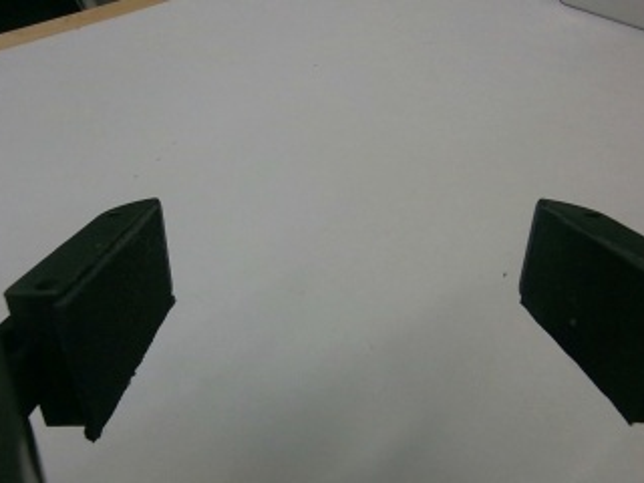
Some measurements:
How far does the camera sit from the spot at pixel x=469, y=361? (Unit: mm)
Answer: 171 millimeters
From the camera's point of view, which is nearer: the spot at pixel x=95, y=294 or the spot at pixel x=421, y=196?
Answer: the spot at pixel x=95, y=294
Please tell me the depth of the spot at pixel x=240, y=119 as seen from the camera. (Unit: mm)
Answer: 296 millimeters
